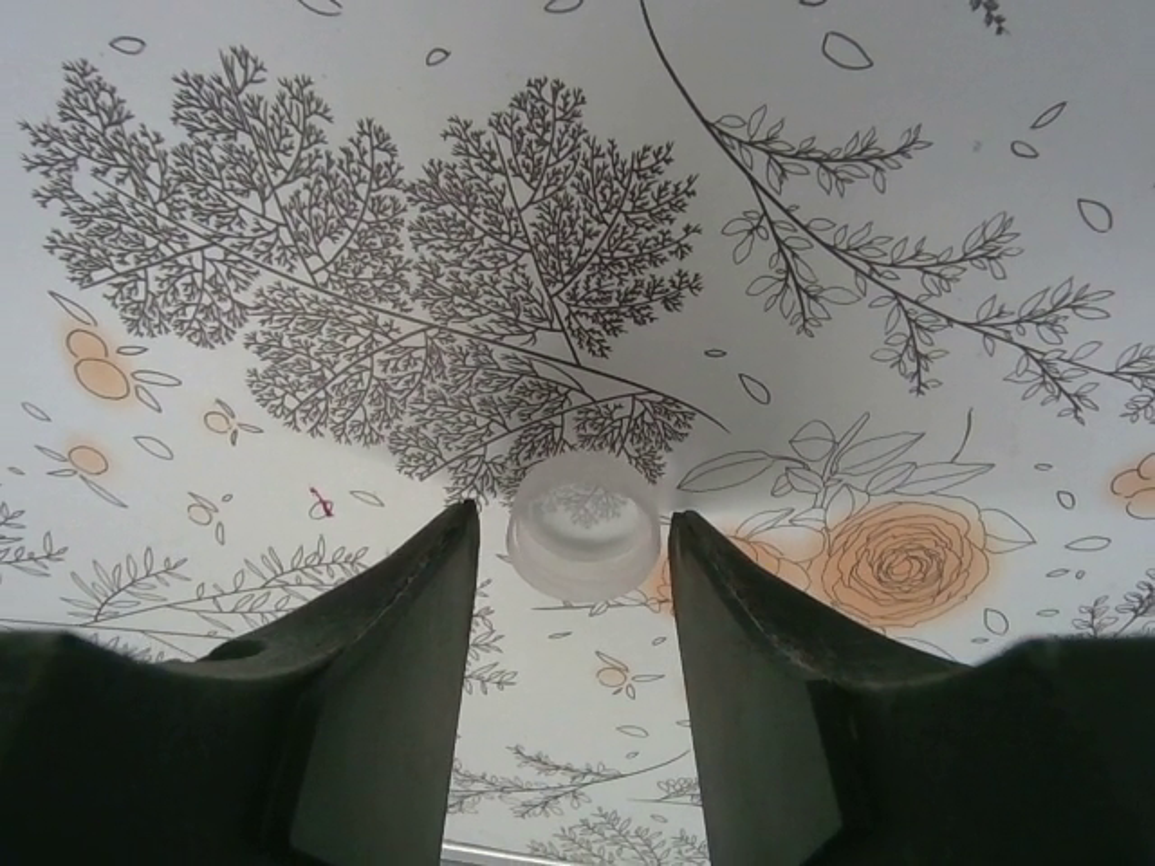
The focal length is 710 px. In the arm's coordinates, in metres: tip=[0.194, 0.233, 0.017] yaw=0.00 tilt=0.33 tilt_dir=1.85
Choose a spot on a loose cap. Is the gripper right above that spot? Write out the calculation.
Loose cap: at (578, 527)
Spot straight below the gripper: (574, 510)
Offset right in the image ≈ 0.001 m
Offset up in the image ≈ -0.004 m
Image right, in the arm's axes = (cos(yaw), sin(yaw)) = (cos(0.00), sin(0.00)) = (1.000, 0.000)
Image up, in the arm's axes = (-sin(yaw), cos(yaw)) = (0.000, 1.000)
Move = offset right * image right + offset up * image up = 0.001 * (1.000, 0.000) + (-0.004) * (0.000, 1.000) = (0.001, -0.004) m
New position = tip + move = (0.194, 0.233) + (0.001, -0.004) = (0.195, 0.229) m
Length of the move = sqrt(0.001^2 + (-0.004)^2) = 0.004 m
Lined up (within 0.02 m)? 0.004 < 0.02, so yes
